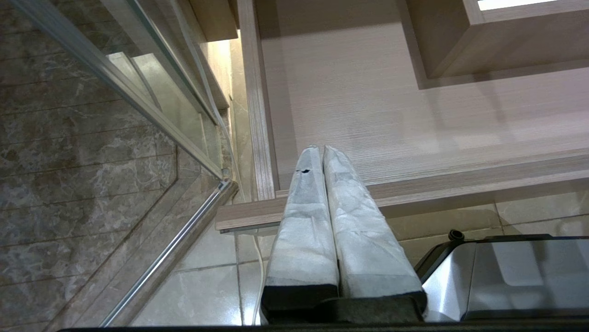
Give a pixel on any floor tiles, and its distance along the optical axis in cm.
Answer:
[207, 286], 62.6 centimeters
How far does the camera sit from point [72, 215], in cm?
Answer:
Roughly 64.3 centimeters from the viewpoint.
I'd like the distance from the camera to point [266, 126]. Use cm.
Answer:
31.0 centimeters or so.
